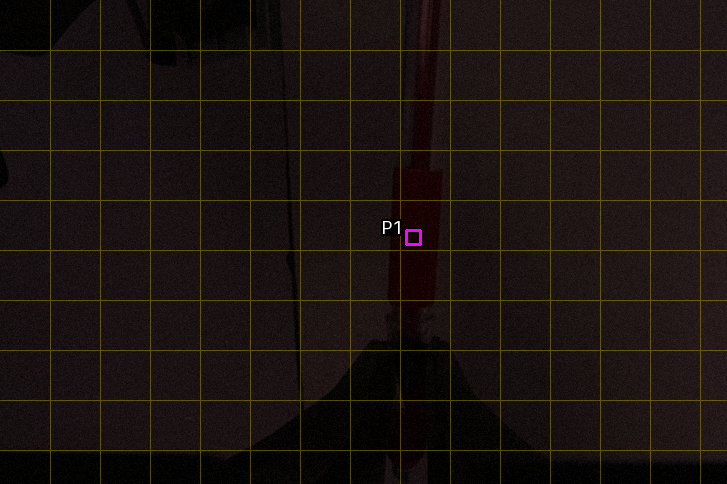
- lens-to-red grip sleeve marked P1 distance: 12 cm
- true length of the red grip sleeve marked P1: 3 cm
